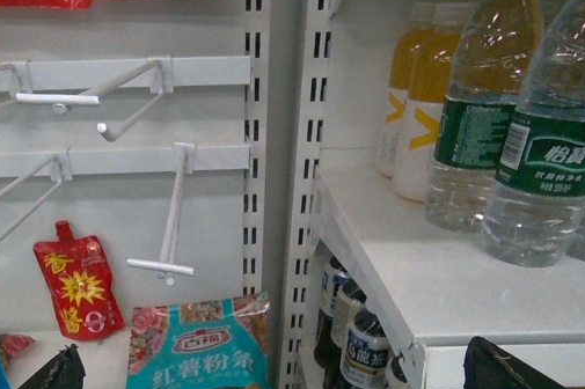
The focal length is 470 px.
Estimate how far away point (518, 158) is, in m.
0.343
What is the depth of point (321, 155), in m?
0.593
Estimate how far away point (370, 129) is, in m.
0.575
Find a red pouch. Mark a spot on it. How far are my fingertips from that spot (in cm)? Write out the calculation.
Where the fingertips would meet: pixel (269, 371), depth ≈ 10.0 cm
Red pouch: pixel (74, 266), depth ≈ 62.6 cm
Ahead = object depth − fingertip depth = 62.6 − 10.0 = 52.6 cm
Right of the fingertips ≈ -21.6 cm
Down from the fingertips ≈ -2.2 cm
Straight-line distance = √(ahead² + right² + down²) = √(52.6² + (-21.6)² + (-2.2)²) = 56.9 cm
